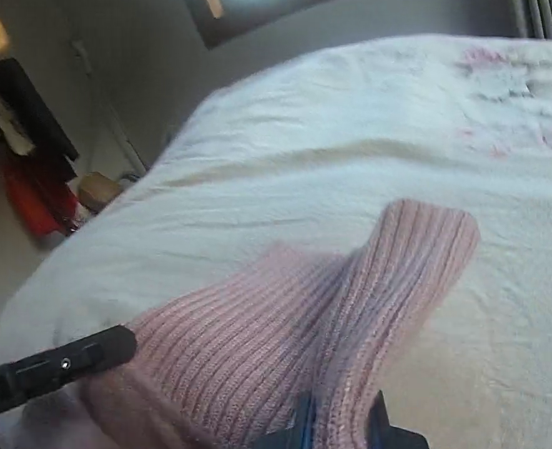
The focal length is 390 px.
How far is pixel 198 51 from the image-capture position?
1812 millimetres

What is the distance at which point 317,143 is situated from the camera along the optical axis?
44.9cm

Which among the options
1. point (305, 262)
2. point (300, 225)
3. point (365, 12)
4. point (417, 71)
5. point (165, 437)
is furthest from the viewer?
point (365, 12)

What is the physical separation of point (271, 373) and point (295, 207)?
21.2cm

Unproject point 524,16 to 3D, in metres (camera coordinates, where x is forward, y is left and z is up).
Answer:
(0.955, -0.766, 0.756)

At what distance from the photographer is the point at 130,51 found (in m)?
1.943

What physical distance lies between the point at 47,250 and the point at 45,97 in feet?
2.871

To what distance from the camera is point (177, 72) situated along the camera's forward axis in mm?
1936

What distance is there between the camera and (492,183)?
28.1 centimetres

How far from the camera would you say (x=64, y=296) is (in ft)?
1.309

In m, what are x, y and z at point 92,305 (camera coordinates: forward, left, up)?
(0.355, 0.190, -0.072)

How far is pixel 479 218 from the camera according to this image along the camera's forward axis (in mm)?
252

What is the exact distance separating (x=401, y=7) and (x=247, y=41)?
0.721 meters

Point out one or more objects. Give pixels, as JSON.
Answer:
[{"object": "coat rack", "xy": [9, 103]}]

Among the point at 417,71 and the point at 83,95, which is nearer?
the point at 417,71

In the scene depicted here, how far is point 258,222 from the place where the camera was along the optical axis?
13.71 inches

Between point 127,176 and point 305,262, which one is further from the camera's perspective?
point 127,176

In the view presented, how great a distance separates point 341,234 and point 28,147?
176.3cm
